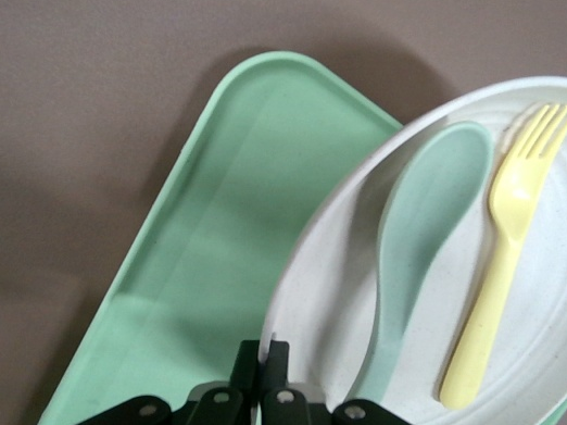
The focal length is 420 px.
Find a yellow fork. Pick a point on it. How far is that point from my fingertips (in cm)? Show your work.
Where the fingertips would meet: pixel (263, 382), depth ≈ 16.4 cm
Yellow fork: pixel (517, 186), depth ≈ 18.2 cm
Forward = object depth − fingertip depth = 18.2 − 16.4 = 1.8 cm
Right of the fingertips ≈ 10.9 cm
Down from the fingertips ≈ -7.8 cm
Total distance = √(forward² + right² + down²) = √(1.8² + 10.9² + (-7.8)²) = 13.5 cm
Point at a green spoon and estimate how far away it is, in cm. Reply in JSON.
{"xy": [440, 183], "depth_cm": 15.8}
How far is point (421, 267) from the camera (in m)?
0.170
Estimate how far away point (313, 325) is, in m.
0.172
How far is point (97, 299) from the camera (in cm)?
19.3
